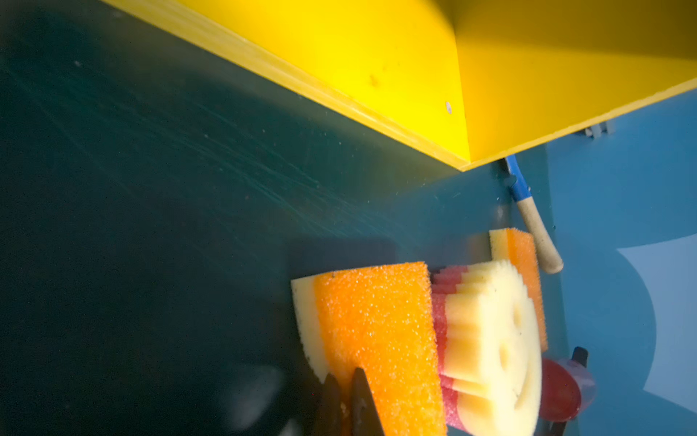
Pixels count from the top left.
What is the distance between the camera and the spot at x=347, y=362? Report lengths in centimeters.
around 8.7 centimetres
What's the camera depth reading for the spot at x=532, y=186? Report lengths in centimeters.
around 39.5 centimetres
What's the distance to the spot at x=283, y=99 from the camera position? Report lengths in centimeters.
around 10.9 centimetres
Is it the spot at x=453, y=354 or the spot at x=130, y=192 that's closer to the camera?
the spot at x=130, y=192
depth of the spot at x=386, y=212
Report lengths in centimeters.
around 14.5 centimetres
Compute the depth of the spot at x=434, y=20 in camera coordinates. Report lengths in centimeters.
around 18.8 centimetres
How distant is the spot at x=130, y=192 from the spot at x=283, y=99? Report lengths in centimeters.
around 6.9 centimetres
